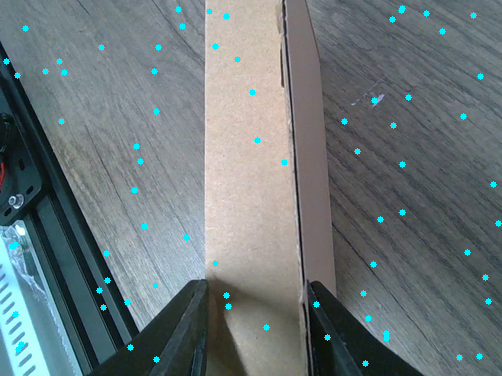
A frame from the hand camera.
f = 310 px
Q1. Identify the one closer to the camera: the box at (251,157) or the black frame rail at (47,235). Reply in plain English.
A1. Of the two, the box at (251,157) and the black frame rail at (47,235), the one nearest the camera is the box.

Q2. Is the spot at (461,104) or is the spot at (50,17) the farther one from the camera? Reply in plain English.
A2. Out of the spot at (461,104) and the spot at (50,17), the one further from the camera is the spot at (50,17).

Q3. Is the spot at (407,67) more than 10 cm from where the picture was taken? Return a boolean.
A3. True

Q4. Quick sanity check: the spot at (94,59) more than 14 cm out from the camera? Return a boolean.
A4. True

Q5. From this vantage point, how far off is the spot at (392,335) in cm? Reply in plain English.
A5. The camera depth at the spot at (392,335) is 19.0 cm.

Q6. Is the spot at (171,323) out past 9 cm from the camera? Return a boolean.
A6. False

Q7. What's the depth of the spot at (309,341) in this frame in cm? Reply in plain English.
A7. The spot at (309,341) has a depth from the camera of 8.2 cm.

